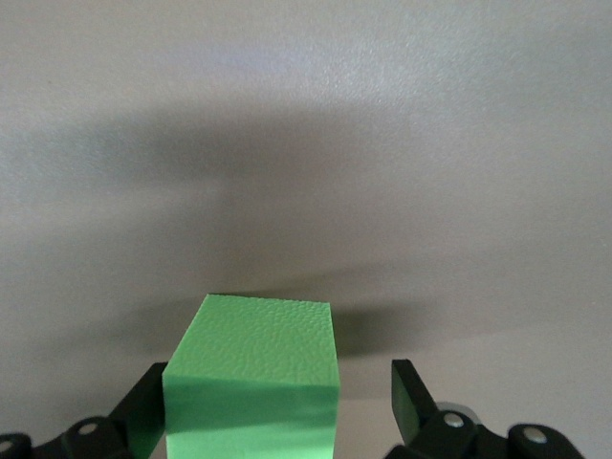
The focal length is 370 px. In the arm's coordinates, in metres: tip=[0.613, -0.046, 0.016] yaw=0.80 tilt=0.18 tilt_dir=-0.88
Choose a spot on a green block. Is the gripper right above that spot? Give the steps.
Green block: at (251, 382)
Where the gripper would land: (283, 365)
Offset right in the picture ≈ -0.007 m
Offset up in the picture ≈ 0.021 m, after correcting for the viewing angle (in raw pixels, the point is below the landing spot)
Picture right, in the arm's axes = (cos(yaw), sin(yaw)) = (cos(0.80), sin(0.80)) = (0.697, 0.717)
Picture up, in the arm's axes = (-sin(yaw), cos(yaw)) = (-0.717, 0.697)
Move = offset right × picture right + offset up × picture up = -0.007 × (0.697, 0.717) + 0.021 × (-0.717, 0.697) = (-0.020, 0.010) m
New position = tip + move = (0.613, -0.046) + (-0.020, 0.010) = (0.593, -0.036) m
Distance to move = √((-0.020)² + 0.010²) = 0.022 m
Lined up (within 0.02 m)? 0.022 ≥ 0.02, so no
